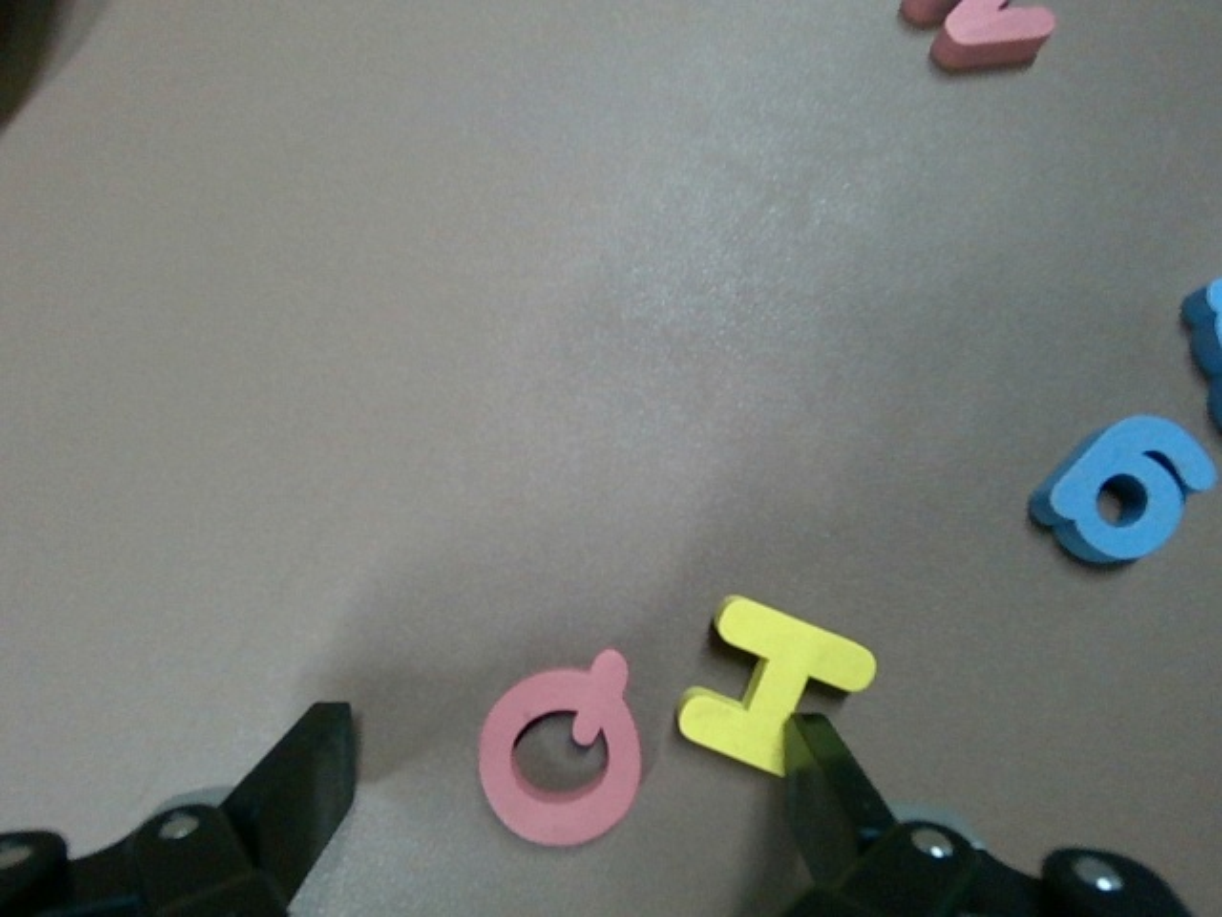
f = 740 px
True or false: from the camera, it is false that the pink q-like letter at (558, 820) is left of the yellow h-like letter at (795, 650)?
=> False.
If you cut out the yellow h-like letter at (795, 650) and the pink q-like letter at (558, 820) and pasted them in a row keeping their left-to-right order, which would be leftmost, the yellow h-like letter at (795, 650) or the pink q-like letter at (558, 820)?
=> The pink q-like letter.
